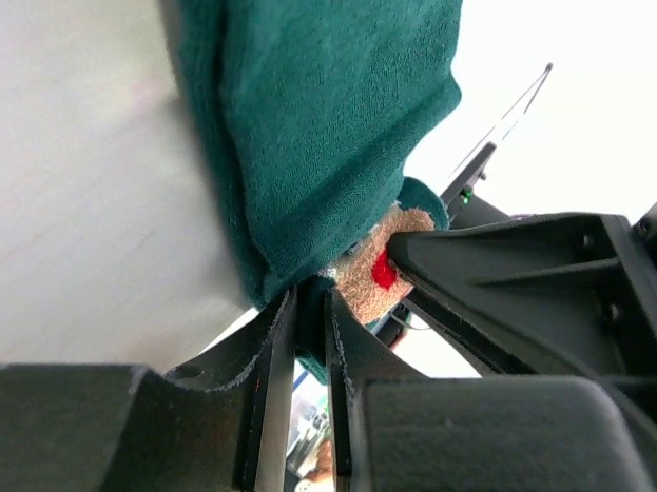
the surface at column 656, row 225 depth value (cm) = 13.7
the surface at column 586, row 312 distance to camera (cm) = 14.0
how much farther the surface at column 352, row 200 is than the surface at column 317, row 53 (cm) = 4.5
